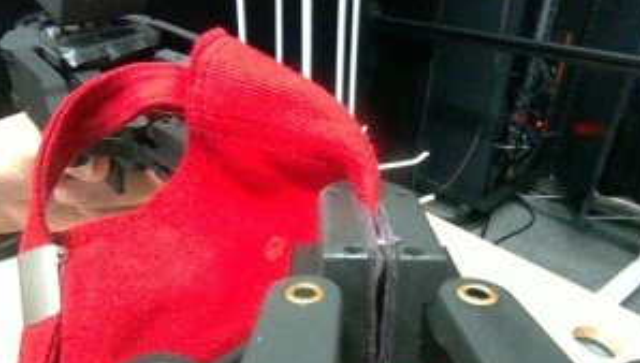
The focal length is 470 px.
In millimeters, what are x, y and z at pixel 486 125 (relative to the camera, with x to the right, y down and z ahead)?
(612, -204, 1727)

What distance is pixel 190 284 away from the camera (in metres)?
0.138

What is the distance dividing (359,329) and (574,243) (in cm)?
200.4

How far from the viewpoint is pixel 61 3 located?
0.198 m

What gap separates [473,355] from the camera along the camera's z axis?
0.199ft

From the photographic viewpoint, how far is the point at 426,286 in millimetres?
81

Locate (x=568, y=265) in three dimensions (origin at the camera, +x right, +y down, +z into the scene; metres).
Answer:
(0.903, 0.306, 1.686)

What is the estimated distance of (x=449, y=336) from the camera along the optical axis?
0.069m

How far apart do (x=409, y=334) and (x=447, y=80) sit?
69.32 inches

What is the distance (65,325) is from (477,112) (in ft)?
5.762

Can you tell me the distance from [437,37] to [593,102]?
793 mm

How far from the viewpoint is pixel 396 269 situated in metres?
0.081

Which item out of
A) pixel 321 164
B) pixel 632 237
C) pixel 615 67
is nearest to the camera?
pixel 321 164

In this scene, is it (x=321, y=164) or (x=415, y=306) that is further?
(x=321, y=164)

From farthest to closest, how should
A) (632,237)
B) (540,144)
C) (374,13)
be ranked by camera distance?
(540,144)
(632,237)
(374,13)

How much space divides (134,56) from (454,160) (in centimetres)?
175.0

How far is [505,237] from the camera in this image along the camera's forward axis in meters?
1.838

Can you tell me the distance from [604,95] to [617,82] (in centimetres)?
8.1

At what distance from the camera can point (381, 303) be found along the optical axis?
0.275 feet

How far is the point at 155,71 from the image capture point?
15.2 centimetres

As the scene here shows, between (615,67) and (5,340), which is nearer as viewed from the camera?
(5,340)

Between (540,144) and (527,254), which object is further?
(540,144)

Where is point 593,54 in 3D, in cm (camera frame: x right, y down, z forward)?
(63.9, -29.5, 109.8)
